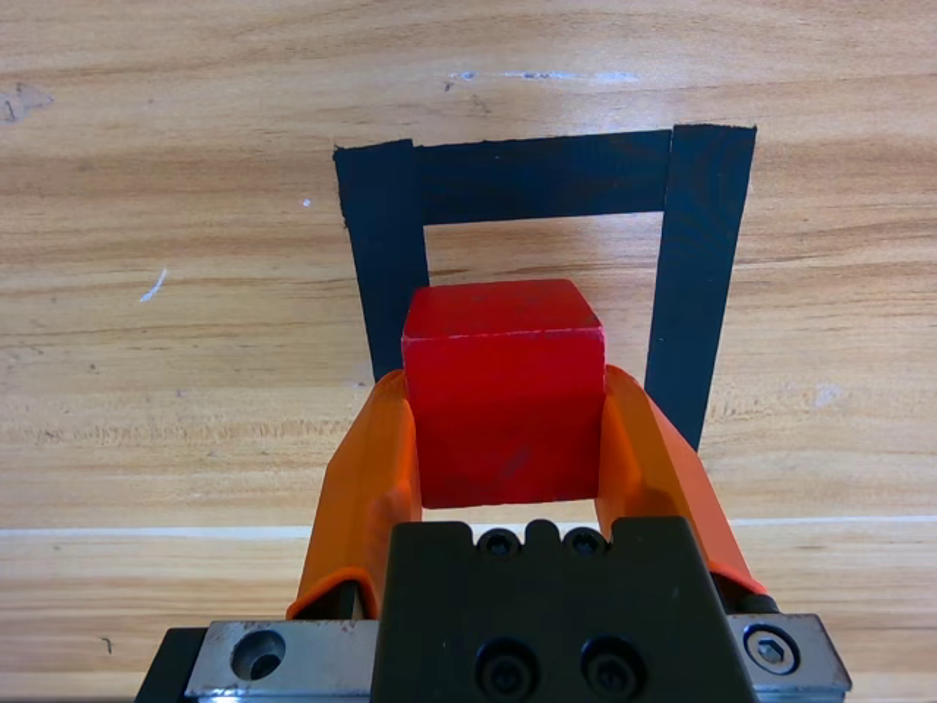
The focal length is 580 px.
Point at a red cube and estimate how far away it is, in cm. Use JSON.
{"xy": [502, 358], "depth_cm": 11.5}
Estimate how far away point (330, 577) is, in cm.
8.4
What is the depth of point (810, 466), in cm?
18.7
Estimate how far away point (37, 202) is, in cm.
15.2
